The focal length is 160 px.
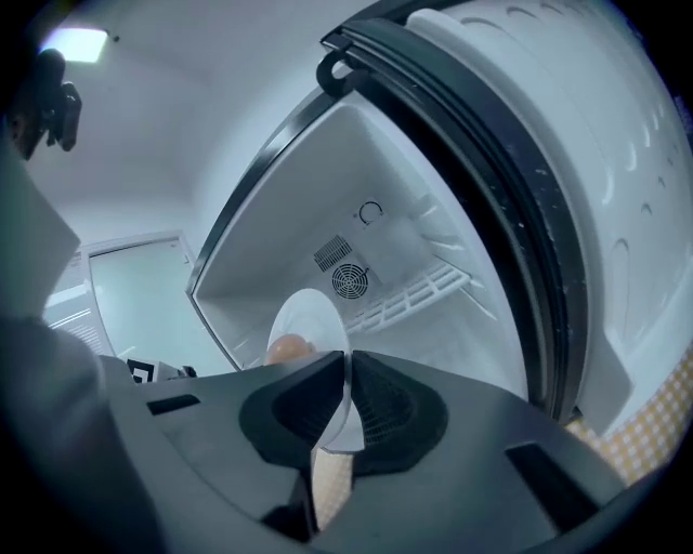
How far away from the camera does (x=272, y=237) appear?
24.4 centimetres

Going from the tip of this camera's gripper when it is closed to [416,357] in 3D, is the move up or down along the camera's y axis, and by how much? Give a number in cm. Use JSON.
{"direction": "down", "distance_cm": 16.0}

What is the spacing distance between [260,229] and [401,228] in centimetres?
25.0

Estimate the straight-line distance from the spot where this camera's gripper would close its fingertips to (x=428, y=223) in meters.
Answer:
0.173

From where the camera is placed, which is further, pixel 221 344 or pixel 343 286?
pixel 343 286

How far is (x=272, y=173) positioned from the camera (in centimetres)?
13.8

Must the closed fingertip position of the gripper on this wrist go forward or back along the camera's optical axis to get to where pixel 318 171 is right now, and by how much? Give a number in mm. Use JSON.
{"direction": "forward", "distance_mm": 67}

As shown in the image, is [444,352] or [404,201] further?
[444,352]

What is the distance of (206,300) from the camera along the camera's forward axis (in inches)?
9.62

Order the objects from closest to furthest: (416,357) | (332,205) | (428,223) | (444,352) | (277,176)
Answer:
(277,176), (428,223), (332,205), (444,352), (416,357)

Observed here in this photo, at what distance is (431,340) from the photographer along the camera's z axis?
1.139ft

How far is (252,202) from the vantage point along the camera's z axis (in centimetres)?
15.4

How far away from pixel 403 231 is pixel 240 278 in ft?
1.083

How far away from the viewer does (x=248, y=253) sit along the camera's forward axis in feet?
0.769

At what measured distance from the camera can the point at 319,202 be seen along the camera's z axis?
245 mm

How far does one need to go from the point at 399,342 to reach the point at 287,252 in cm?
33.8

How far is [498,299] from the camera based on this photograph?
0.377ft

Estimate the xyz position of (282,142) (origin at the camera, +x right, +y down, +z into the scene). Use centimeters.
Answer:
(-6.2, -12.3, 12.5)

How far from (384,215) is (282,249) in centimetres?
21.5

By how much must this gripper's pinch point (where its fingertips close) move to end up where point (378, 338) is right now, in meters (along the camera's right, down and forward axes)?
(0.084, 0.110, 0.280)

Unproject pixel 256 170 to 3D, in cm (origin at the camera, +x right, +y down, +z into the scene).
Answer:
(-9.3, -10.4, 13.9)

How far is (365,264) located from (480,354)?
29.7 cm

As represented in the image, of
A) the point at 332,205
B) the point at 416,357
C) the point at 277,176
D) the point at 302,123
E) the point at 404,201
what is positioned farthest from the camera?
the point at 416,357

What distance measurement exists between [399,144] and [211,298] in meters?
0.360

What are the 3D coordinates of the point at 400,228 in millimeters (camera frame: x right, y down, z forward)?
(105, -86, 310)

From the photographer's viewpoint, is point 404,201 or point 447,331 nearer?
point 404,201

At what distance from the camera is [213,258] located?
0.186 metres
